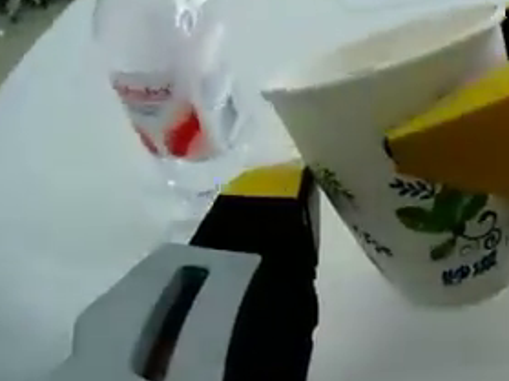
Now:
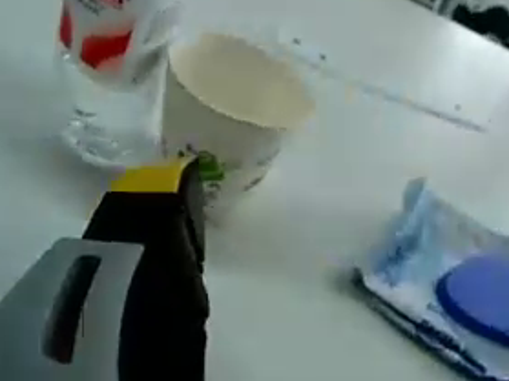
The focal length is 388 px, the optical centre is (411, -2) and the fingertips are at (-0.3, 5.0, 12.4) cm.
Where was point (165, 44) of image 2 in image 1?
[230, 96]
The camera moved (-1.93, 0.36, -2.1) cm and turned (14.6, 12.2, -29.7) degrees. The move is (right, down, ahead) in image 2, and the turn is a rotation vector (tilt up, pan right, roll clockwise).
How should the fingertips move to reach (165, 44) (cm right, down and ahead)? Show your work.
In image 1: (230, 96)
Lens distortion: too large to triangulate
Depth ≈ 14.5 cm
Right of the camera ≈ -10.9 cm
Down from the camera ≈ 2.1 cm
Offset = (right, down, depth) - fingertips = (-10.9, 2.1, 14.5) - (-0.3, 5.0, 12.4) = (-10.6, -2.9, 2.1) cm
Between the fingers? no
